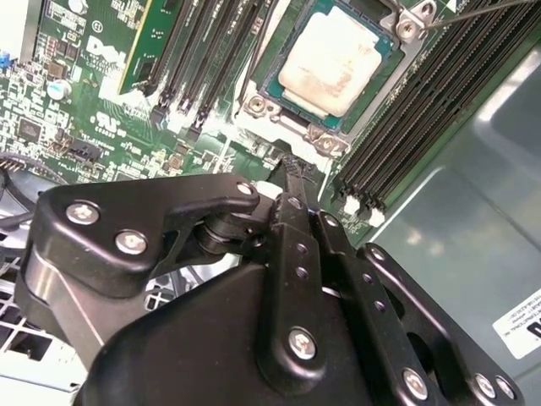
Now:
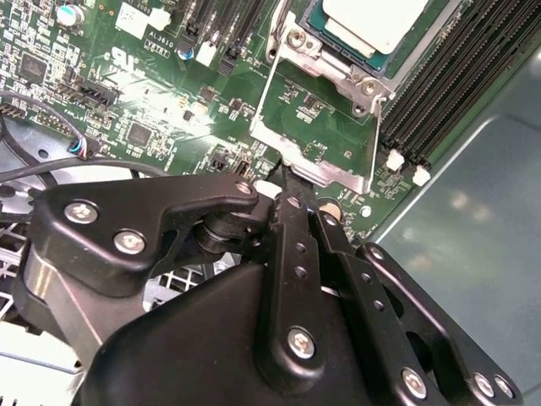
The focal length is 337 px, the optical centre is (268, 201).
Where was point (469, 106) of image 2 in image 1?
[421, 156]
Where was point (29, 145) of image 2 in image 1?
[29, 187]
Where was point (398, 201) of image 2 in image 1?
[362, 235]
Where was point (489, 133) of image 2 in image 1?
[437, 181]
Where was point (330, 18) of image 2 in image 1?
[285, 88]
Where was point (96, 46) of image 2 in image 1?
[83, 111]
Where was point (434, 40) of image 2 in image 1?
[384, 101]
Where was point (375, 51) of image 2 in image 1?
[329, 114]
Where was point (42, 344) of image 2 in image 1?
[43, 369]
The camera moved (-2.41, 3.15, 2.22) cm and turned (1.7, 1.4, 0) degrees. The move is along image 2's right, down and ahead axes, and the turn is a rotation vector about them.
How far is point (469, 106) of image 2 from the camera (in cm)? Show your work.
Same point in image 1: (421, 156)
Lens distortion: small
With the camera's turn undone = (421, 156) rotated by (-1.7, -1.4, 0) degrees = (411, 167)
Shift in y = 167 - 106 = 61 px
Pixels from centre = 167 - 201 = -34 px
Depth = (focal length × move down - pixels from centre × move ahead) / shift = (337 × 3.15 - (-34) × 2.22) / 61 = (1061.55 - (-75.48)) / 61 = 1137.03 / 61 = 18.6 cm
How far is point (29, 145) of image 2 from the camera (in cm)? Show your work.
Same point in image 1: (29, 187)
Lens distortion: small
With the camera's turn undone = (29, 187) rotated by (-1.7, -1.4, 0) degrees = (17, 197)
Shift in y = 197 - 145 = 52 px
Pixels from centre = 197 - 201 = -4 px
Depth = (focal length × move down - pixels from centre × move ahead) / shift = (337 × 3.15 - (-4) × 2.22) / 52 = (1061.55 - (-8.88)) / 52 = 1070.43 / 52 = 20.6 cm
